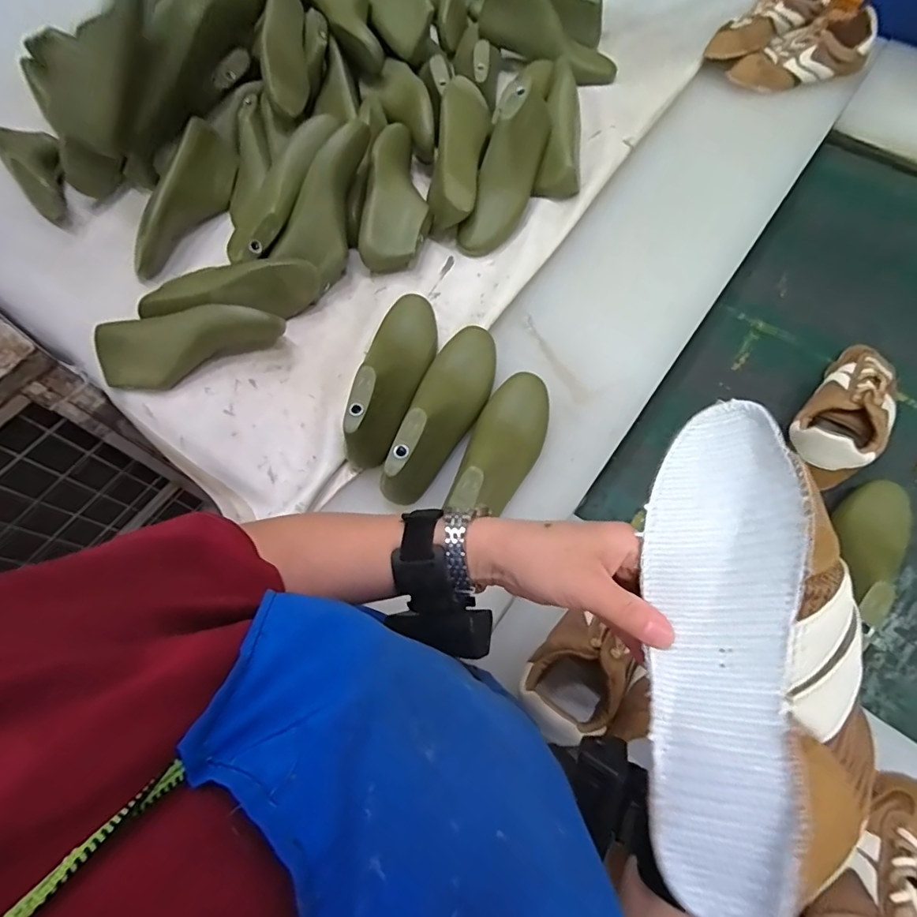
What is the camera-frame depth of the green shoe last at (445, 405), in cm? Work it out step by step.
Edge pixels: (488, 332), (387, 499)
Real size across the line of sight ≈ 23.1 cm
Apparent size = √((488 − 387)² + (499 − 332)²) = 195 px
Focal length ≈ 500 px
Distance from the camera = focal length × real size ÷ apparent size = 500 × 23.1 ÷ 195 = 59.2 cm
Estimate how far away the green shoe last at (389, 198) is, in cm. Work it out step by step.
Edge pixels: (406, 126), (382, 273)
Real size across the line of sight ≈ 21.8 cm
Apparent size = √((406 − 382)² + (273 − 126)²) = 149 px
Distance from the camera = focal length × real size ÷ apparent size = 500 × 21.8 ÷ 149 = 73.2 cm
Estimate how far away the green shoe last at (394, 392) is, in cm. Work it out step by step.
Edge pixels: (427, 300), (348, 460)
Real size across the line of sight ≈ 21.9 cm
Apparent size = √((427 − 348)² + (460 − 300)²) = 178 px
Distance from the camera = focal length × real size ÷ apparent size = 500 × 21.9 ÷ 178 = 61.5 cm
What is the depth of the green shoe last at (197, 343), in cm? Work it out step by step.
Edge pixels: (99, 363), (285, 328)
Real size across the line of sight ≈ 24.6 cm
Apparent size = √((285 − 99)² + (363 − 328)²) = 189 px
Distance from the camera = focal length × real size ÷ apparent size = 500 × 24.6 ÷ 189 = 65.1 cm
